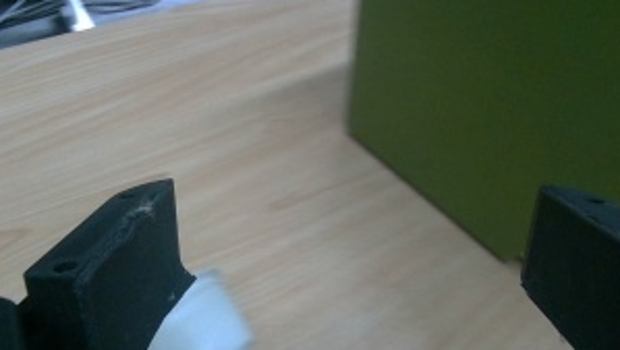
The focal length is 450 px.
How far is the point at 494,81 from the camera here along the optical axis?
176 millimetres

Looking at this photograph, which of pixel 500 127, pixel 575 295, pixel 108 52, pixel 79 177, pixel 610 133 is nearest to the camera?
pixel 575 295

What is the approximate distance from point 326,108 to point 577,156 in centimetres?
15.7

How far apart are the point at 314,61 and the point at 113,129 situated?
14.4 cm

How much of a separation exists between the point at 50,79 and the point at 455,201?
0.274m

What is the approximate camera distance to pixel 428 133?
0.215m

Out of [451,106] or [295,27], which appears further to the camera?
[295,27]

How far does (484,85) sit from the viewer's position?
0.592ft

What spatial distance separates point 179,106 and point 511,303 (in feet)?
0.719

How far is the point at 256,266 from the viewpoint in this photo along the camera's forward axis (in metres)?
0.203

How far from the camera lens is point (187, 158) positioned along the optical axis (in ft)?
0.834

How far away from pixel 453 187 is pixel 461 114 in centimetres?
3.8

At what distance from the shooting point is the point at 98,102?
0.291 m

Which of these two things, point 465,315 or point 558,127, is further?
point 465,315

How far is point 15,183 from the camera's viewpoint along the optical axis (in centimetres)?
23.9

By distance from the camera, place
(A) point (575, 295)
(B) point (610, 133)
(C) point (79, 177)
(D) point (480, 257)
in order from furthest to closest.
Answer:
(C) point (79, 177) > (D) point (480, 257) > (B) point (610, 133) > (A) point (575, 295)

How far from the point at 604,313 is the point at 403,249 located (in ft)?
0.447

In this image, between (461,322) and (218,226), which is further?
(218,226)

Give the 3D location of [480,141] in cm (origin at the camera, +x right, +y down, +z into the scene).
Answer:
(7.3, -1.4, 19.2)

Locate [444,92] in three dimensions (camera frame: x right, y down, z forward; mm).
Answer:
(59, -36, 198)

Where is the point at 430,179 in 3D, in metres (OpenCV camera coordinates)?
(0.060, 0.002, 0.225)

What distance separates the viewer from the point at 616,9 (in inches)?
5.21

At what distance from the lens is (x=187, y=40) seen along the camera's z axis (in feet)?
1.137
